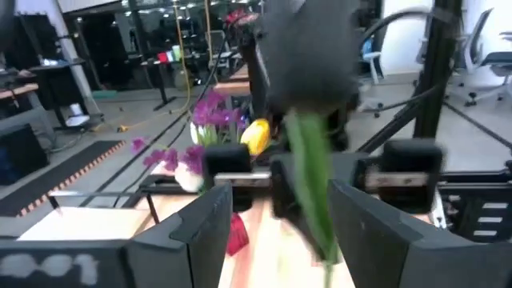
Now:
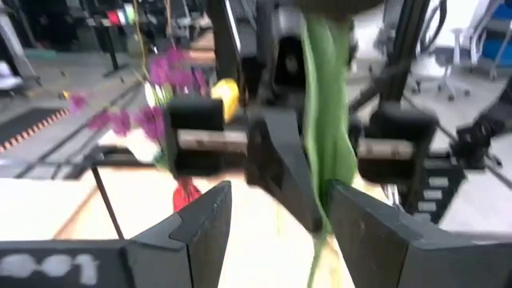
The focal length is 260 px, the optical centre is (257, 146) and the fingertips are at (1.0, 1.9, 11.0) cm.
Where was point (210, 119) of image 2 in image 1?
[240, 163]
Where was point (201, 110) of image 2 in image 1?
[231, 156]
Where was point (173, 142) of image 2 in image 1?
[209, 180]
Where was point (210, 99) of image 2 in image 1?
[238, 146]
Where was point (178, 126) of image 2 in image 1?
[215, 167]
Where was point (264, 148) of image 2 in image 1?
[284, 185]
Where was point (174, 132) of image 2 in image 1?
[212, 172]
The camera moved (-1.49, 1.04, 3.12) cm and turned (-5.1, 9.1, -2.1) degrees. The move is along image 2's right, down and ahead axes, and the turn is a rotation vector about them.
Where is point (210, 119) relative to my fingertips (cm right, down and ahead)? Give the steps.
In image 1: (240, 163)
Lens distortion: small, but the point shifts too little to triangulate reliably
Estimated depth ≈ 17.6 cm
Right of the camera = (x − centre x) × depth / focal length = (210 − 257) × 17.6 / 260 = -3.2 cm
Down from the camera = (y − centre y) × depth / focal length = (119 − 146) × 17.6 / 260 = -1.8 cm
Offset = (right, down, depth) − fingertips = (-3.2, -1.8, 17.6) − (1.0, 1.9, 11.0) = (-4.2, -3.7, 6.6) cm
Between the fingers? no
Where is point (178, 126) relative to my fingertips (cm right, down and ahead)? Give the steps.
In image 1: (215, 167)
Lens distortion: small
Without the rotation = (215, 167) rotated by (5.1, -9.1, 2.1) degrees = (171, 142)
Disparity in y = 142 − 126 = 16 px
Pixels from centre = 142 − 146 = -4 px
Depth = (focal length × move down − pixels from centre × move ahead) / disparity = (260 × 1.04 − (-4) × 3.12) / 16 = (270.4 − (-12.48)) / 16 = 282.88 / 16 = 17.7 cm
Right of the camera = (x − centre x) × depth / focal length = (178 − 257) × 17.7 / 260 = -5.4 cm
Down from the camera = (y − centre y) × depth / focal length = (126 − 146) × 17.7 / 260 = -1.4 cm
Offset = (right, down, depth) − fingertips = (-5.4, -1.4, 17.7) − (1.0, 1.9, 11.0) = (-6.4, -3.3, 6.7) cm
Between the fingers? no
